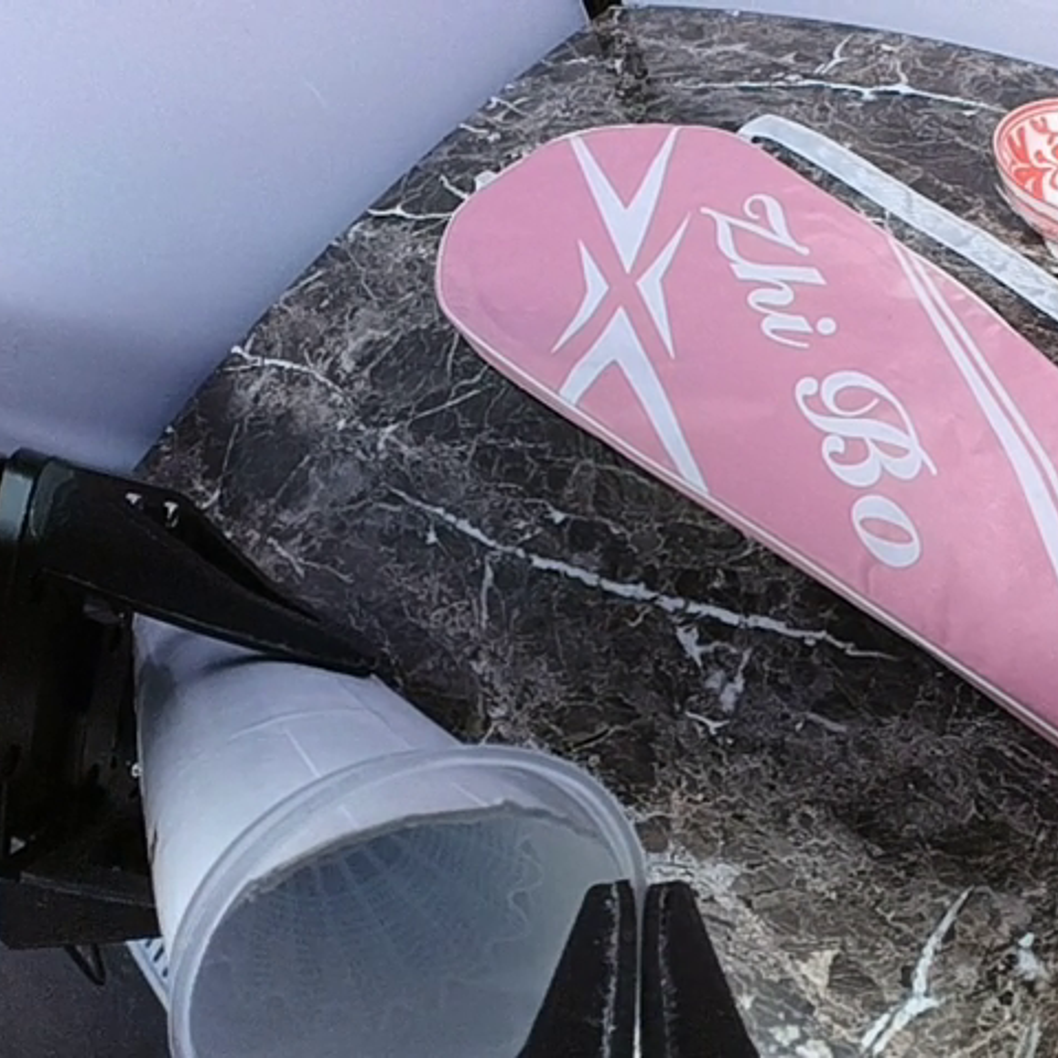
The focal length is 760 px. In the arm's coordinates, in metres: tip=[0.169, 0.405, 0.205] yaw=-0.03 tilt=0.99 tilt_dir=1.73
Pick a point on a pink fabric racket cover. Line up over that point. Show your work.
Pink fabric racket cover: at (677, 292)
Spot straight below the gripper: (782, 913)
Gap right in the image: about -0.030 m
Gap up in the image: about 0.319 m
Image right, in the arm's axes = (cos(yaw), sin(yaw)) = (cos(-0.03), sin(-0.03)) = (1.000, -0.030)
Image up, in the arm's axes = (-sin(yaw), cos(yaw)) = (0.030, 1.000)
Move = gap right * image right + gap up * image up = -0.030 * (1.000, -0.030) + 0.319 * (0.030, 1.000) = (-0.020, 0.320) m
New position = tip + move = (0.169, 0.405) + (-0.020, 0.320) = (0.149, 0.725) m
Length of the move = sqrt((-0.020)^2 + 0.320^2) = 0.321 m
Lined up before the move (within 0.02 m)? 0.321 >= 0.02, so no
